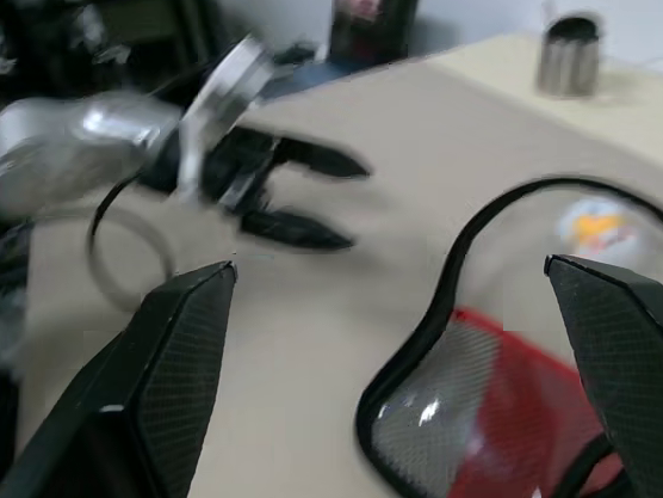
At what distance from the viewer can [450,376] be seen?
294 millimetres

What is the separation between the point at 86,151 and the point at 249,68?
12.2 centimetres

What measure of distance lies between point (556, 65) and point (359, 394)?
496 millimetres

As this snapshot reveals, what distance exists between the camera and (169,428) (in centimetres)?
6.8

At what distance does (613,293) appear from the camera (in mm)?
79

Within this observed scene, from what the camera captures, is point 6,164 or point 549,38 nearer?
point 6,164

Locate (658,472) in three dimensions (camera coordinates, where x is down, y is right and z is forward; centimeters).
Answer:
(3.2, 4.8, 6.7)

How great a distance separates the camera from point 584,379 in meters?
0.089

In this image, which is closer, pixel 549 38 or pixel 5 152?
pixel 5 152

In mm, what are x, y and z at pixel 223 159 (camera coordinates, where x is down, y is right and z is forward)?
(-59, -71, 309)

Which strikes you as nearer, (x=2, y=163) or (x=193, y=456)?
(x=193, y=456)

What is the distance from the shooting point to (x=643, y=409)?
0.070m

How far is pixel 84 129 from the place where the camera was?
0.994 ft

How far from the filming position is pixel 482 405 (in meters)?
0.278

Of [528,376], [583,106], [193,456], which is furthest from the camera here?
[583,106]

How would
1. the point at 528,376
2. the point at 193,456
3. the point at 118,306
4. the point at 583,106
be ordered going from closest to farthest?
1. the point at 193,456
2. the point at 528,376
3. the point at 118,306
4. the point at 583,106

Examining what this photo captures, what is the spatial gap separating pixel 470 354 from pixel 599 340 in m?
0.227

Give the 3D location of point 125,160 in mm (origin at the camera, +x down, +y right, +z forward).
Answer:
(-59, -136, 313)

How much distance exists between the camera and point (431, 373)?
29.7cm

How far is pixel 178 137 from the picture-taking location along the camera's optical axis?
305 millimetres

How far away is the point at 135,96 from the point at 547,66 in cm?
50.1

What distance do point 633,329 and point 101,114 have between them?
32.3 cm

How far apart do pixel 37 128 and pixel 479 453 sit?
0.328 metres
